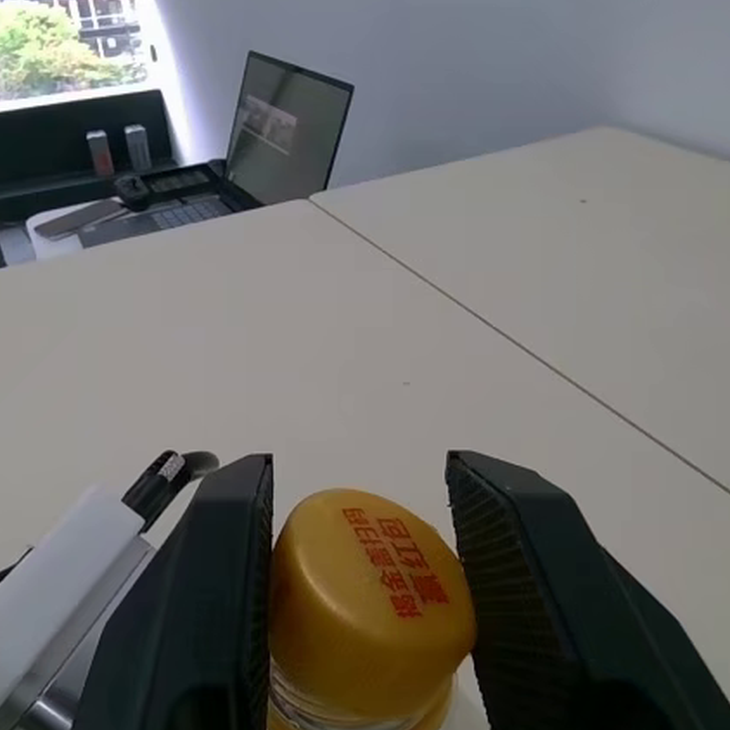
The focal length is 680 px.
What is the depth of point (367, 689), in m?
0.079
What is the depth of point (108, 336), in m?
0.491
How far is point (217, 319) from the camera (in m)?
0.499
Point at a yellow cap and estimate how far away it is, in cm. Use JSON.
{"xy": [371, 604], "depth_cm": 7.9}
